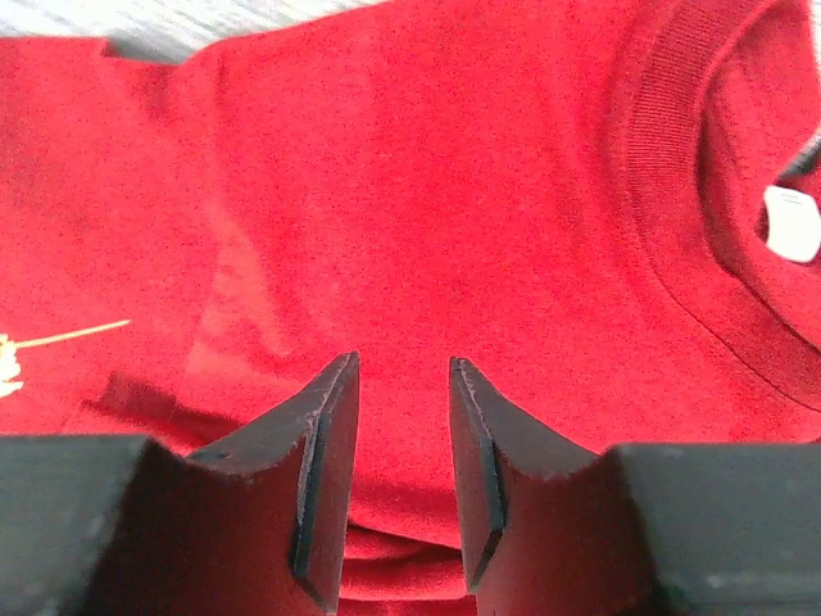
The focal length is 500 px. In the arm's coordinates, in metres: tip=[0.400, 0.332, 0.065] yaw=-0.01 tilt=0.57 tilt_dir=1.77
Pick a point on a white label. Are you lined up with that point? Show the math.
White label: at (793, 238)
Going straight down, the gripper lands at: (419, 323)
Offset right in the image: about 0.118 m
Offset up in the image: about 0.036 m
Image right, in the arm's axes = (cos(yaw), sin(yaw)) = (cos(-0.01), sin(-0.01)) = (1.000, -0.010)
Image up, in the arm's axes = (-sin(yaw), cos(yaw)) = (0.010, 1.000)
Move = offset right * image right + offset up * image up = 0.118 * (1.000, -0.010) + 0.036 * (0.010, 1.000) = (0.118, 0.035) m
New position = tip + move = (0.400, 0.332) + (0.118, 0.035) = (0.518, 0.367) m
Distance to move = sqrt(0.118^2 + 0.035^2) = 0.123 m
Lined up (within 0.02 m)? 0.123 >= 0.02, so no
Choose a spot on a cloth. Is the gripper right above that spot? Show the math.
Cloth: at (517, 186)
Going straight down, the gripper lands at: (419, 323)
Offset right in the image: about 0.032 m
Offset up in the image: about 0.050 m
Image right, in the arm's axes = (cos(yaw), sin(yaw)) = (cos(-0.01), sin(-0.01)) = (1.000, -0.010)
Image up, in the arm's axes = (-sin(yaw), cos(yaw)) = (0.010, 1.000)
Move = offset right * image right + offset up * image up = 0.032 * (1.000, -0.010) + 0.050 * (0.010, 1.000) = (0.033, 0.050) m
New position = tip + move = (0.400, 0.332) + (0.033, 0.050) = (0.433, 0.382) m
Distance to move = sqrt(0.033^2 + 0.050^2) = 0.060 m
Lined up (within 0.02 m)? 0.060 >= 0.02, so no
